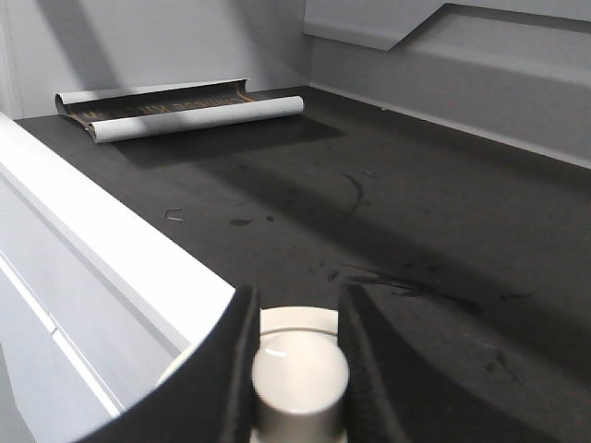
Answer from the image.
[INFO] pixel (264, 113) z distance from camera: 89 cm
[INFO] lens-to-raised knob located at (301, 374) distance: 10 cm
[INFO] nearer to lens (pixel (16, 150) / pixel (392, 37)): pixel (16, 150)
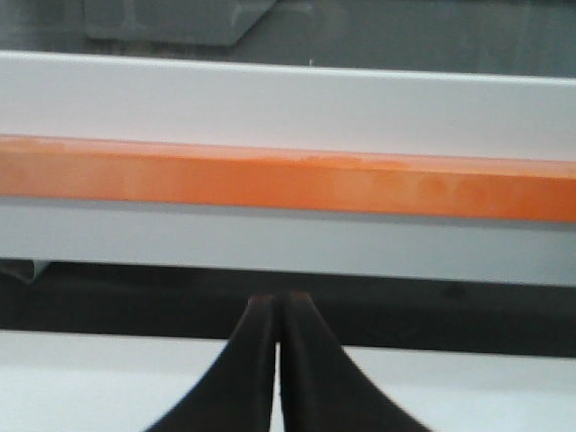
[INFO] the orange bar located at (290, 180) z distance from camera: 22 cm
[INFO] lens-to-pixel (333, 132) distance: 23 cm
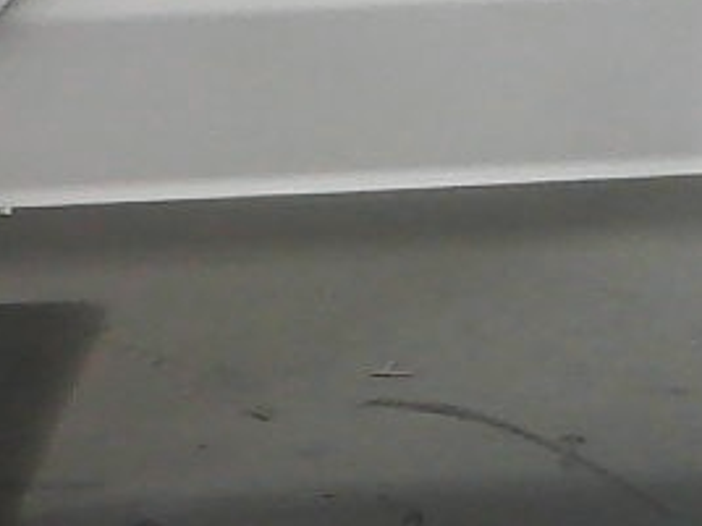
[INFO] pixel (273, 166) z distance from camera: 100 cm
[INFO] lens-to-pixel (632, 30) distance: 101 cm
